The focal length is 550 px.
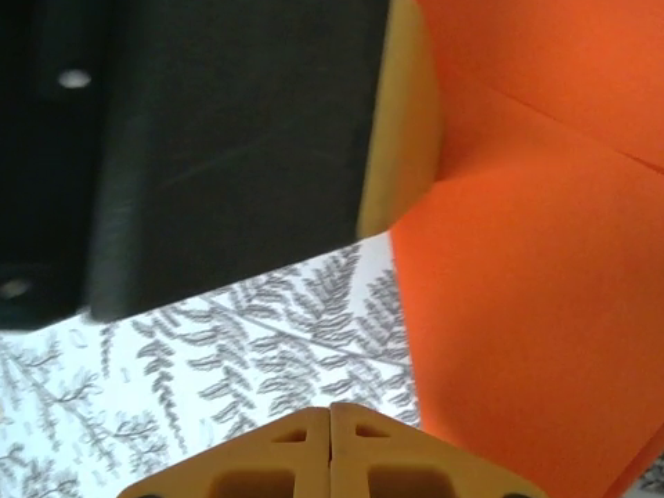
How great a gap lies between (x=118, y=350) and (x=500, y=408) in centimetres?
12.9

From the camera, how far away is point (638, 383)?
92 mm

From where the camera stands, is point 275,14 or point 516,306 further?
point 516,306

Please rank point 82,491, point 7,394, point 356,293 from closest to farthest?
1. point 356,293
2. point 82,491
3. point 7,394

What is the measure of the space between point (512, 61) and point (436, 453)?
7.0cm

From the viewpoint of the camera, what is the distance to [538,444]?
0.10m

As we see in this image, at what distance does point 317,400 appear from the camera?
0.442 ft

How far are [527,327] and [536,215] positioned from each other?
0.069 ft

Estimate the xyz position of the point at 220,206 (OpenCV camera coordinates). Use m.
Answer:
(-0.014, -0.005, 0.066)

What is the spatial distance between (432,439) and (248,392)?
79 mm

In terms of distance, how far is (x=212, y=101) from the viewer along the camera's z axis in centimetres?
6.3

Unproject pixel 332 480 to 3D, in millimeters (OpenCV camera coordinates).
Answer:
(0, 29, 68)

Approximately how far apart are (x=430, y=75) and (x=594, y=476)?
0.248 ft

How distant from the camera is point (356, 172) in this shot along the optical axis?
75 mm

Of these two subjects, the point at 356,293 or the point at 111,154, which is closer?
the point at 111,154

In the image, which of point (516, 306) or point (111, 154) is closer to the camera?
point (111, 154)

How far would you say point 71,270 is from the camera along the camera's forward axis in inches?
2.54

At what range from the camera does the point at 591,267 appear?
0.10 metres

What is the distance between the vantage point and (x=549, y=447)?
0.10 meters

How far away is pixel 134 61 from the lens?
0.06 metres

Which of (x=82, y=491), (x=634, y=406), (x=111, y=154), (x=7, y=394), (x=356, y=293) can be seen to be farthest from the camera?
(x=7, y=394)

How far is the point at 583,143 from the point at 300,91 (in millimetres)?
54

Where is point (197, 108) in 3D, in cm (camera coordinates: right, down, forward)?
(-1.6, -1.6, 6.3)
